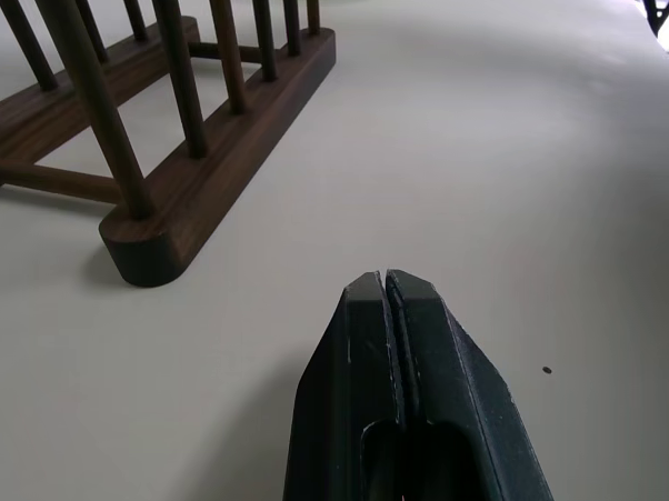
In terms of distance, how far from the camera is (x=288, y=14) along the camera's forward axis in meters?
0.242

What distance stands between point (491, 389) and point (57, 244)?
0.553ft

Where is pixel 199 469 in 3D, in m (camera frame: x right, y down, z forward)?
(-0.033, 0.053, 0.107)

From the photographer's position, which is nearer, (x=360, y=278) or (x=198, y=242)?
(x=360, y=278)

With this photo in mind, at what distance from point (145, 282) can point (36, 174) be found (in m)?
0.075

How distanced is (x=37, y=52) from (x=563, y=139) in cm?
26.9

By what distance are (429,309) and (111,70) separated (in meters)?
0.249

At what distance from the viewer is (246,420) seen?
4.55 inches

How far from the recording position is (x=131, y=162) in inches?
5.47

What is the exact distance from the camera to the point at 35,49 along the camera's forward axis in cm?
21.2

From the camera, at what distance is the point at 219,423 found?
0.115 meters

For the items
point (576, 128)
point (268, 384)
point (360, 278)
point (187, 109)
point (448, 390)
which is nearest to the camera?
point (448, 390)

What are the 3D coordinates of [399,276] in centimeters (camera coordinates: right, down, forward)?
(1.3, 0.5, 9.1)

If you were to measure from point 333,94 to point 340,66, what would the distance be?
45mm

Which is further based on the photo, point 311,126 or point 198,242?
point 311,126

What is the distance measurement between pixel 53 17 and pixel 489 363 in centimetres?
12.9

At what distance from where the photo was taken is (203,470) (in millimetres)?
106

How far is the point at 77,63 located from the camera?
0.118m

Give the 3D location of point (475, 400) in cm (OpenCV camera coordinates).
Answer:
(2.0, 2.1, 6.2)

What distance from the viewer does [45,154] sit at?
21.3 centimetres

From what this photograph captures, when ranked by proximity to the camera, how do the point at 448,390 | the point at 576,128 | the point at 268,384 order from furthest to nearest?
the point at 576,128 → the point at 268,384 → the point at 448,390

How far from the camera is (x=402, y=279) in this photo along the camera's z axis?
0.089 meters

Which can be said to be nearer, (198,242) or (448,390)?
(448,390)
